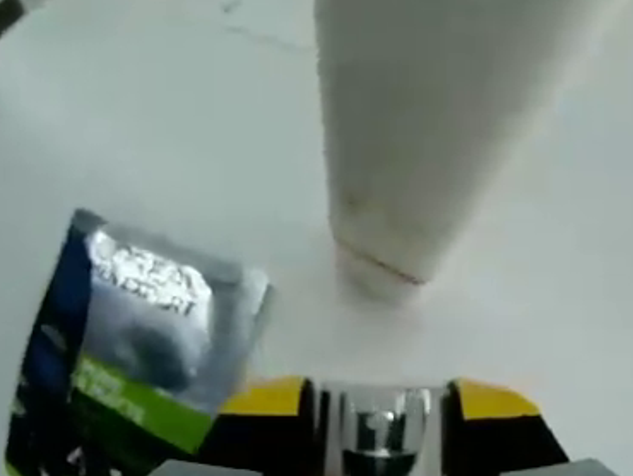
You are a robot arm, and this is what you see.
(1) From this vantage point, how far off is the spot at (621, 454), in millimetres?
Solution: 109
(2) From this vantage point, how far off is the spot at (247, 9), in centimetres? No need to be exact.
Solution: 28
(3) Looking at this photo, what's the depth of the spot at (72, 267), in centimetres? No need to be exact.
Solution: 17
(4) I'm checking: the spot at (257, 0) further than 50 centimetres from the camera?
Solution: no
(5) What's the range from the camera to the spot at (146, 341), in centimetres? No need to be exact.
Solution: 15
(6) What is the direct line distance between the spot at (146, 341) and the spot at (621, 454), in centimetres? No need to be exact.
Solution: 24
